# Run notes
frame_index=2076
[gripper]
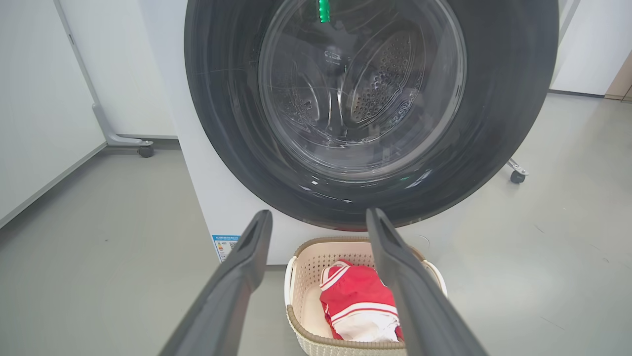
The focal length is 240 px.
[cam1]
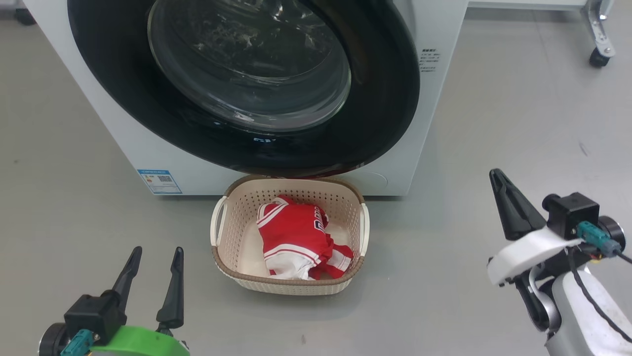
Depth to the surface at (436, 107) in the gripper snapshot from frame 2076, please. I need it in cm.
38.1
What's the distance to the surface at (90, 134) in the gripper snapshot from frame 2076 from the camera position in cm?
83.0
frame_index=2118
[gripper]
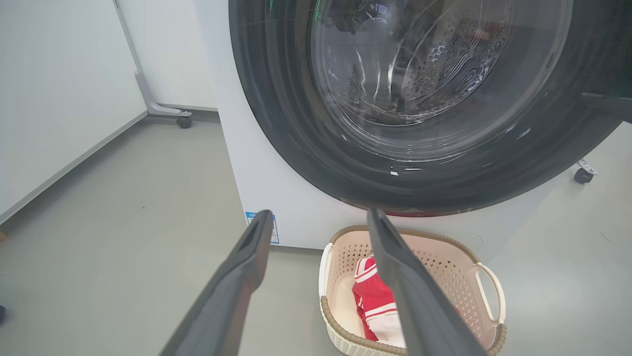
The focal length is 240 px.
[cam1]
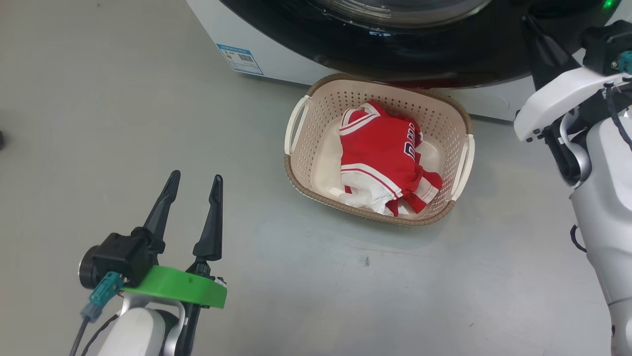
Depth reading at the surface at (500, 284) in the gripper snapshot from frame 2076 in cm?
59.8
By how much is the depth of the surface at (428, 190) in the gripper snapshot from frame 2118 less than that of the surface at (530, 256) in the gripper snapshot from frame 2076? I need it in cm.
31.4
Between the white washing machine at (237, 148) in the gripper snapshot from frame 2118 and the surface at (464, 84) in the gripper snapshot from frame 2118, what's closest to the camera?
surface at (464, 84) in the gripper snapshot from frame 2118
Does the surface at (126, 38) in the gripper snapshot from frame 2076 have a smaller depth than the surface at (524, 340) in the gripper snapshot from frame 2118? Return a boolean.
False
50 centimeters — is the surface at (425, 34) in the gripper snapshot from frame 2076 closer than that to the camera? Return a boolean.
True
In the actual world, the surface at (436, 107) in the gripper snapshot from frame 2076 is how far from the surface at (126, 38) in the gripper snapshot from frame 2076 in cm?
91.3
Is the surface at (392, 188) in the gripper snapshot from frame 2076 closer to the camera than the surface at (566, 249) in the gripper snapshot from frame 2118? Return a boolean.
True
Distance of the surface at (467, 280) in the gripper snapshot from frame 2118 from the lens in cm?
42.3
